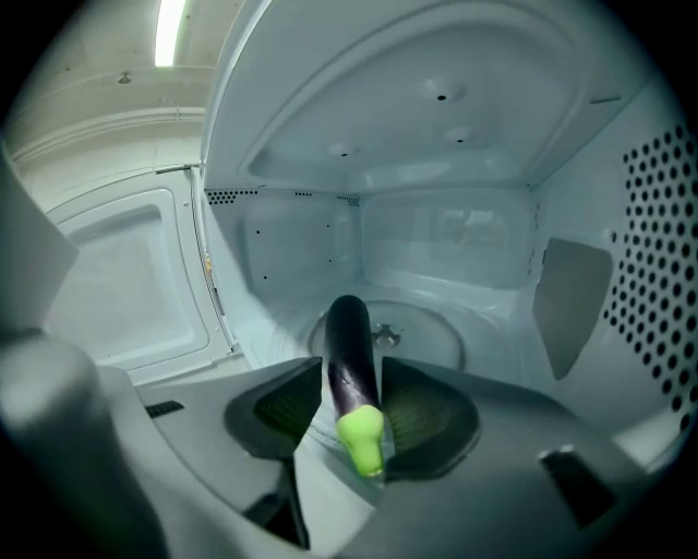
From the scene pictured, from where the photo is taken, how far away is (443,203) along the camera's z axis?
0.224 metres

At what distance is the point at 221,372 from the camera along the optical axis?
0.170 meters

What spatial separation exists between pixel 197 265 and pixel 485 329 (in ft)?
1.136

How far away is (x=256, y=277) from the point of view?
0.661ft

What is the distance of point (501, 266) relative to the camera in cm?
18.9

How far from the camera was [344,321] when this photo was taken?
122 millimetres

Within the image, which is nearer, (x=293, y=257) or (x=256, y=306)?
(x=256, y=306)

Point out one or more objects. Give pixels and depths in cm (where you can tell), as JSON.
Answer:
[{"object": "glass turntable", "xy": [436, 329]}, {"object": "dark purple eggplant", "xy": [351, 340], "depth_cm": 10.9}]

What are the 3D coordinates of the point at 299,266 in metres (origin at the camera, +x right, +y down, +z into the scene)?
(-0.081, -0.017, 0.259)

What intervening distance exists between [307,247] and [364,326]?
18.6cm

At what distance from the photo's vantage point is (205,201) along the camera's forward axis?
13.3cm

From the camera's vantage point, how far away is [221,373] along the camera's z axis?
6.62 inches

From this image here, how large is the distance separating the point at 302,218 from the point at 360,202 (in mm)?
129

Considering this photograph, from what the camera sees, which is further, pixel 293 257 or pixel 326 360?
pixel 293 257

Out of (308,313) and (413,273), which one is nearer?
(308,313)

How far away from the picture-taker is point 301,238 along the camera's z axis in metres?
0.251

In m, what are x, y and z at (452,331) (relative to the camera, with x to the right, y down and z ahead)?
(0.120, 0.063, 0.170)

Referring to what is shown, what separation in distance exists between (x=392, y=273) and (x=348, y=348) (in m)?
0.234
